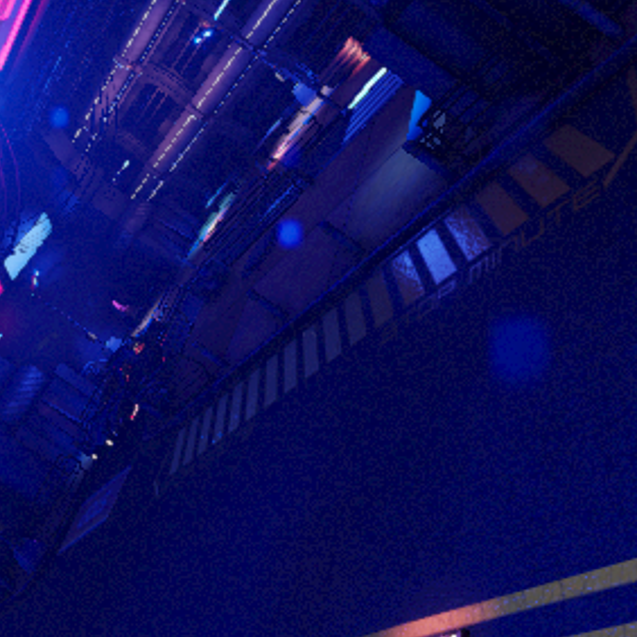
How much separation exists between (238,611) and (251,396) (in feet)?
18.8

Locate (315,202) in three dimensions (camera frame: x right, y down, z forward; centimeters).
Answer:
(-14, -350, 2171)

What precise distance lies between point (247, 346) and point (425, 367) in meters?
8.24

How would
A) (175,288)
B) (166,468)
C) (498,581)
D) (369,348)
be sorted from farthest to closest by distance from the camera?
(175,288), (166,468), (369,348), (498,581)

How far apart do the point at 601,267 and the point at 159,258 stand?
31345mm

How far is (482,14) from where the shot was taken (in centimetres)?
1265

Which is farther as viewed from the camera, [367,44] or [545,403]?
[367,44]

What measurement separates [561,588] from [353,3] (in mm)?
28816

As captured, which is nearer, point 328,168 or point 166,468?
point 166,468

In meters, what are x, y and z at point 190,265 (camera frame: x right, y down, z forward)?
(-6.00, -2.51, 33.76)

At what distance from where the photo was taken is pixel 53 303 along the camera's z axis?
3699 centimetres

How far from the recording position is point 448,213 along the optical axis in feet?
45.1

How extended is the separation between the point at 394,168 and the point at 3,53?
9223 mm

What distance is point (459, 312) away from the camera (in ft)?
37.5

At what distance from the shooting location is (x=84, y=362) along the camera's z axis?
36.7m

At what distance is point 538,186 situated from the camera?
11.6m

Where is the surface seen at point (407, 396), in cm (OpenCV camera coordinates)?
(116, 100, 1133)

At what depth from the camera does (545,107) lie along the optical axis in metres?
12.4

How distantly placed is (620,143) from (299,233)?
1162cm

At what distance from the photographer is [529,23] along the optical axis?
1154 centimetres

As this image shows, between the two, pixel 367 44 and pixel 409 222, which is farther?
pixel 409 222

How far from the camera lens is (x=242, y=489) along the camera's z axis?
47.5 feet

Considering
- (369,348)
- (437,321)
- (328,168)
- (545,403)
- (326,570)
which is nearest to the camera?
(545,403)
